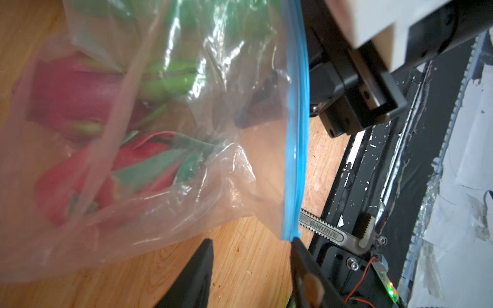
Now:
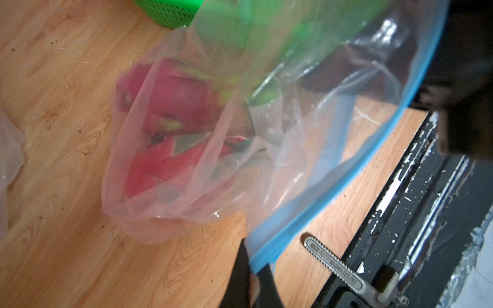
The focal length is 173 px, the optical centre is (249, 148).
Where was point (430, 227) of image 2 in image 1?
[396, 167]
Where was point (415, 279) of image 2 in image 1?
[390, 218]
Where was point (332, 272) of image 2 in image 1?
[314, 232]
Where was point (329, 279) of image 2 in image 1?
[313, 240]
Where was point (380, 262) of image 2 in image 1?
[357, 211]
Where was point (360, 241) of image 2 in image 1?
[336, 196]
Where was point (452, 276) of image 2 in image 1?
[421, 207]
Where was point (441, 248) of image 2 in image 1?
[408, 184]
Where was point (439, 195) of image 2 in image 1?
[400, 135]
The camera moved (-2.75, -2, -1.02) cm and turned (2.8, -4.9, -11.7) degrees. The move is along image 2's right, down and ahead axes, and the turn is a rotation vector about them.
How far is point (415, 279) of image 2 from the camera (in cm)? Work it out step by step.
In image 1: (390, 218)
Lens distortion: small, but non-square pixels can throw off triangulation
Depth by eye ≈ 22.2 cm
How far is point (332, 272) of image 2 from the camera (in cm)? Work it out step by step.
In image 1: (314, 232)
Lens distortion: small, but non-square pixels can throw off triangulation
Depth by eye ≈ 22.9 cm
